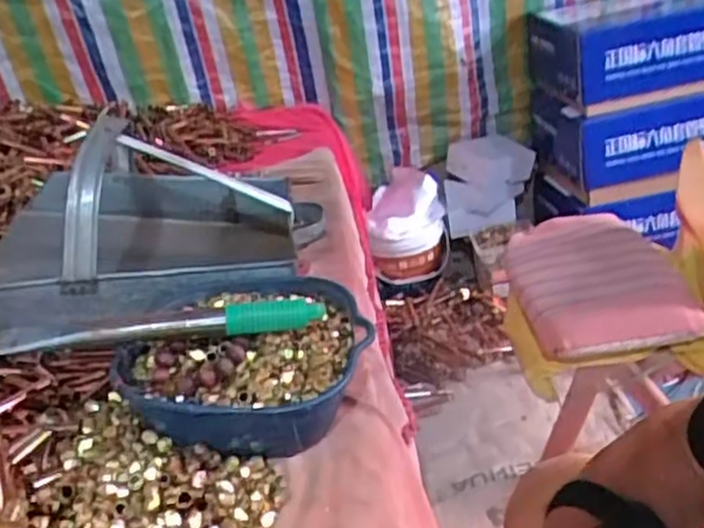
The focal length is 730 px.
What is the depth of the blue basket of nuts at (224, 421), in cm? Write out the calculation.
Endpoints: (112, 363), (357, 363)
Actual span: about 23.4 cm
Span in pixels = 357 - 112 = 245 px
Distance = focal length * actual span / span in pixels = 730 * 23.4 / 245 = 69.7 cm
